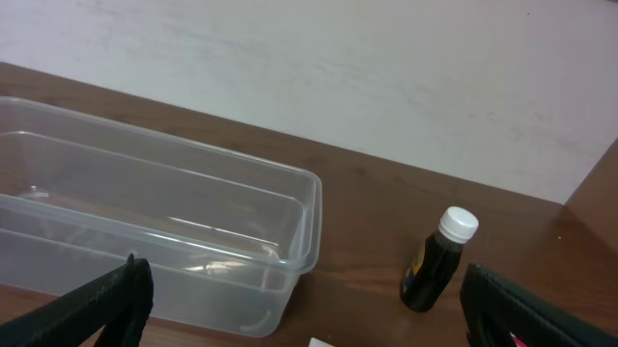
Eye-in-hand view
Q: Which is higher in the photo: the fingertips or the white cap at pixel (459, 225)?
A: the white cap at pixel (459, 225)
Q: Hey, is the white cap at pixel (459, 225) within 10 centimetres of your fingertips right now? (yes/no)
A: no
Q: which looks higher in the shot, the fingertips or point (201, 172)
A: point (201, 172)
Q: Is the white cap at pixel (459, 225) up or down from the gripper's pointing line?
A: down
